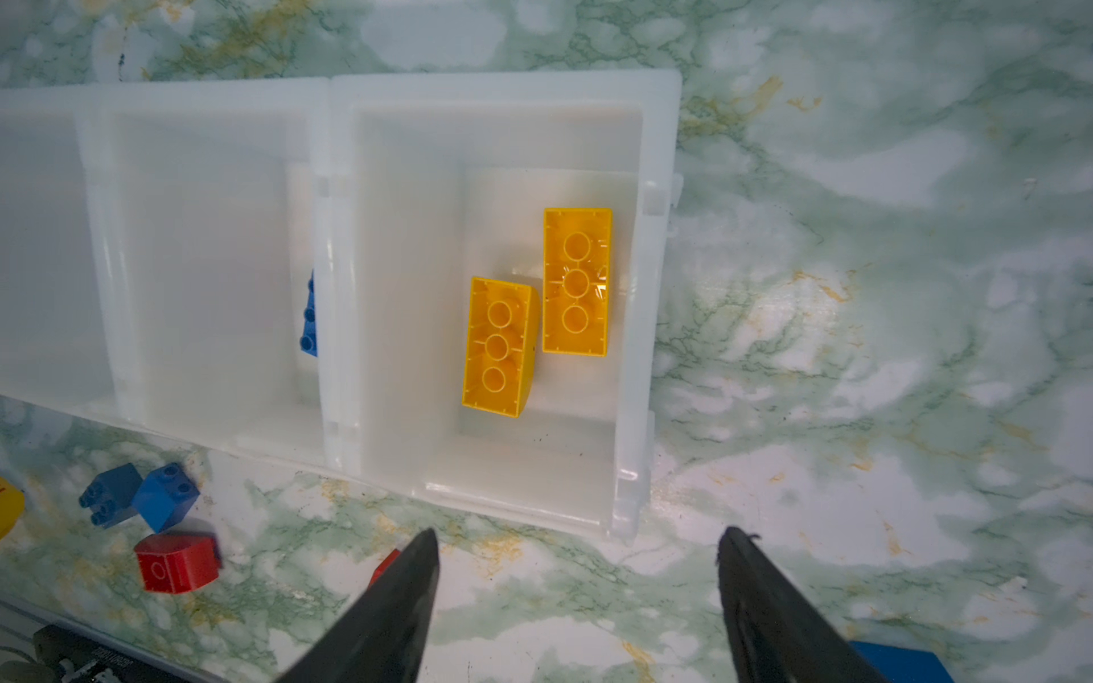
[request] Adding atmospheric haze in post, where far objects fade toward gray, which of the blue lego at column 916, row 660 or the blue block at column 165, row 496 would fade more toward gray?
[reply] the blue block
[request] Compared with the yellow lego at column 502, row 325, does the blue block at column 165, row 496 have more room between it and the photo's bottom edge?
[reply] no
[request] Cutting a taut straight cable from the camera to each object, which object, the yellow lego at column 502, row 325 or the blue block at column 165, row 496, gets the shorter cable?
[reply] the yellow lego
[request] If I put my fingers on the left side of the yellow lego at column 502, row 325, from the camera's view, are they between the yellow lego at column 502, row 325 and the blue lego at column 916, row 660?
[reply] no
[request] Is it false or true that the blue block at column 165, row 496 lies on the side of the yellow lego at column 502, row 325 opposite the right?
[reply] true
